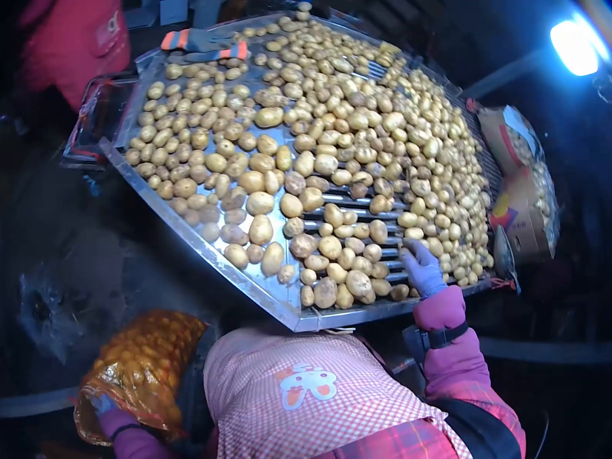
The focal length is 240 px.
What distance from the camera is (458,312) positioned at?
12.66 inches

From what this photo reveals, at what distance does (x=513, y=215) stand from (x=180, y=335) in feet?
4.596

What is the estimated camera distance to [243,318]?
1.069 metres

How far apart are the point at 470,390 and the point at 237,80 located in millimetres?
772

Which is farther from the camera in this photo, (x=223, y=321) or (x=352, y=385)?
(x=223, y=321)

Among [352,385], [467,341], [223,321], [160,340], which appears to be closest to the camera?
[352,385]

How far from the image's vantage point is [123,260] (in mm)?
870

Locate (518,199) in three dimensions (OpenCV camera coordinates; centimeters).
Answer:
(85.5, -13.7, 65.1)

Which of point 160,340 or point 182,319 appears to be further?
point 182,319

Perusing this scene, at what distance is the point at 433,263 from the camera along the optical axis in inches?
15.08

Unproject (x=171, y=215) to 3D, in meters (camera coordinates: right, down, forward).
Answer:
(-0.231, -0.026, 0.356)

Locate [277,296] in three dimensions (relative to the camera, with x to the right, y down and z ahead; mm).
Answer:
(-54, 129, 439)

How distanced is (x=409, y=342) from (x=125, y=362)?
0.670 meters

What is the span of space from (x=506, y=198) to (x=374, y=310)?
0.809 m

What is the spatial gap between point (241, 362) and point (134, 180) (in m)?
0.410

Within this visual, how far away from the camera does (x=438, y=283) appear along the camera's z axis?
1.187 feet

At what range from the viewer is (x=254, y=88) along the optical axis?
0.503m

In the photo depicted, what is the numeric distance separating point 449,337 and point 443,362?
4.5 cm

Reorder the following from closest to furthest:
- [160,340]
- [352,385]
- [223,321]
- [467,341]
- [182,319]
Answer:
[352,385] → [467,341] → [160,340] → [182,319] → [223,321]

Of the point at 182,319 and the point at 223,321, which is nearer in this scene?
the point at 182,319

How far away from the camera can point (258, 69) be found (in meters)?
0.541

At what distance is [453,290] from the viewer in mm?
353

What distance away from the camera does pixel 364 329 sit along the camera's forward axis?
124.4 cm
